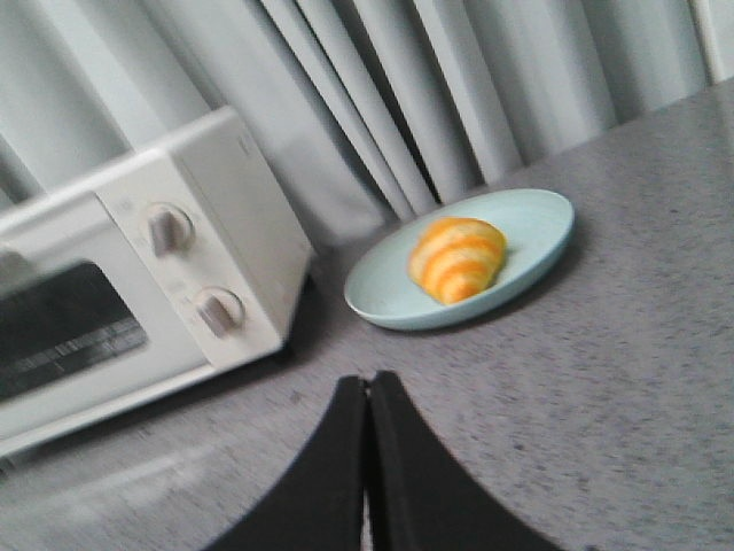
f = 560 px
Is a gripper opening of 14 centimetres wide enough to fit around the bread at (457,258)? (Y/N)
Y
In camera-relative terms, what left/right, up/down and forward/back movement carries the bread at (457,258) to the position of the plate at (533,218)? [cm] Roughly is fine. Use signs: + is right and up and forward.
[+8, +4, +7]
